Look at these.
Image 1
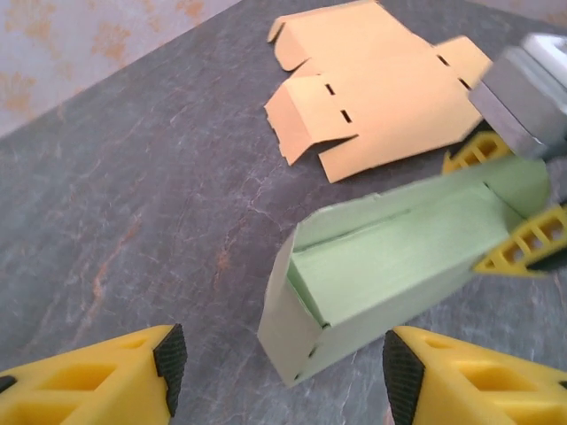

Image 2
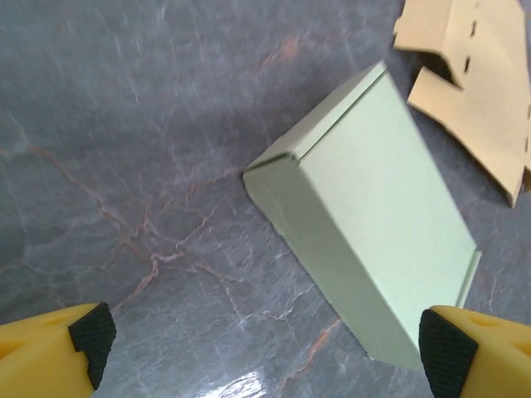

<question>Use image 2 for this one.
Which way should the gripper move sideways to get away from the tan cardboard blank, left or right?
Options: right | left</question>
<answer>left</answer>
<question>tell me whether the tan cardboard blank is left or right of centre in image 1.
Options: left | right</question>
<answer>right</answer>
